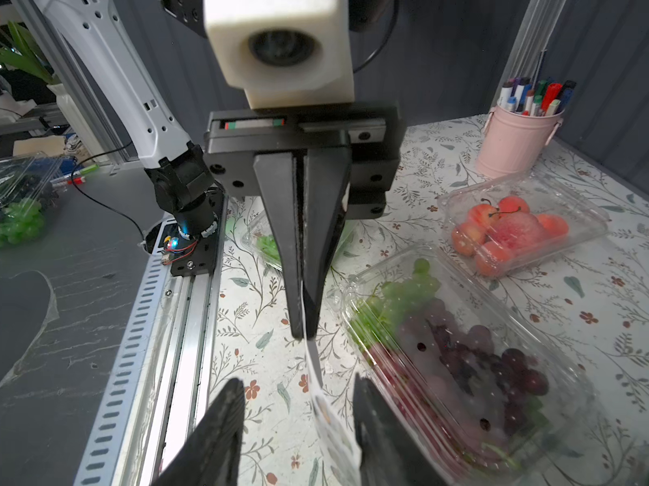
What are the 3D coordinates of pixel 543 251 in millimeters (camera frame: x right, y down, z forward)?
(268, 10, 362)

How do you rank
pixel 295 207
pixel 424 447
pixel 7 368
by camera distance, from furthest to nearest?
pixel 7 368 → pixel 424 447 → pixel 295 207

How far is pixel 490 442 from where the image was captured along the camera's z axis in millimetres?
242

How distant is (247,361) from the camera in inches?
13.20

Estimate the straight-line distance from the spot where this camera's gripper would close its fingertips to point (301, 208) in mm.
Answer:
71

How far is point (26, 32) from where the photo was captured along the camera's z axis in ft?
1.603

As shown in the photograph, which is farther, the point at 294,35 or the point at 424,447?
the point at 424,447

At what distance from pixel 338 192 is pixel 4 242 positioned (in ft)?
2.344

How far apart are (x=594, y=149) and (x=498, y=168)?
0.789 feet

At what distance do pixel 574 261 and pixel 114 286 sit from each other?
692 mm

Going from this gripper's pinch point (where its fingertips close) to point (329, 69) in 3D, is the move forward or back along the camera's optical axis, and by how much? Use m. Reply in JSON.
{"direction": "back", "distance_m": 0.018}

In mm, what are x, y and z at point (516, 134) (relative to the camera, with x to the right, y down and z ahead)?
(320, -171, 486)

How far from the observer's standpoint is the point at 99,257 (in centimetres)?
45.4

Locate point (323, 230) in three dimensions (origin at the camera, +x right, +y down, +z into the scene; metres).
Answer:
(-0.001, -0.005, 0.118)

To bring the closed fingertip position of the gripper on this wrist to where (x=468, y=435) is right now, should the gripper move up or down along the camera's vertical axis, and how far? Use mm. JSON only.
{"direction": "down", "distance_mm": 102}

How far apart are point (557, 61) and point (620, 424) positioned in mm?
676

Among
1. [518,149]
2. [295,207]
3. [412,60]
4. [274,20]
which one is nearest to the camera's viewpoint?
[274,20]

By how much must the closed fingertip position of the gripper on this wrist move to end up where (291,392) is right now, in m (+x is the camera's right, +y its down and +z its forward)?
(-0.032, 0.110, 0.216)

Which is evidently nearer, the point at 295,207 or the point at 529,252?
the point at 295,207

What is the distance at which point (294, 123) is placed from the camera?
129 mm

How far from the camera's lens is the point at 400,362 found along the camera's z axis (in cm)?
28.1

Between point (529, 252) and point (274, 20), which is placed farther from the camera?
point (529, 252)

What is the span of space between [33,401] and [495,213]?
0.654m

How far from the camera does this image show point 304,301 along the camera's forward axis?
0.118 metres

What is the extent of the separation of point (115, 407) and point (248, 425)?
0.531 feet

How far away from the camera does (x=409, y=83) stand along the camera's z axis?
69.6 cm

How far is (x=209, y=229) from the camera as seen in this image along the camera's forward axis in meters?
0.468
